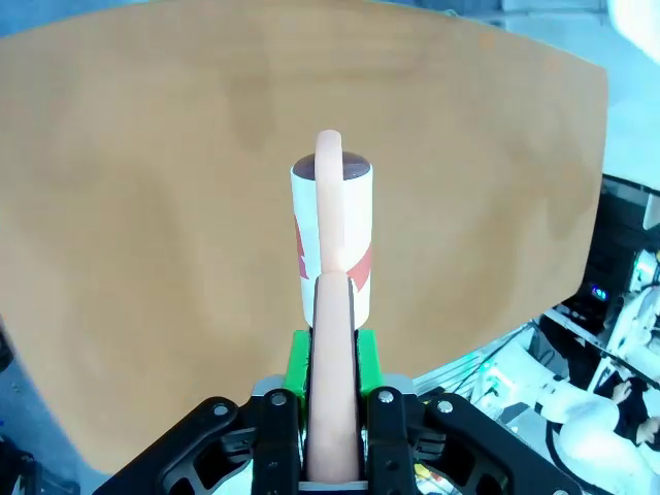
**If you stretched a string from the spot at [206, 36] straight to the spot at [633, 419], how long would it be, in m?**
2.615 meters.

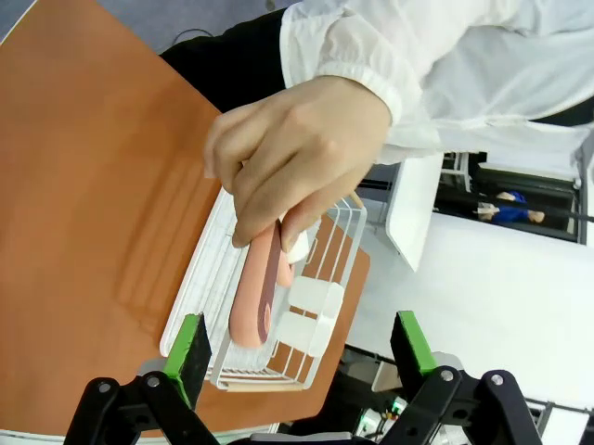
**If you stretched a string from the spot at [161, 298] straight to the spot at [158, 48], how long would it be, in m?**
1.123 meters.

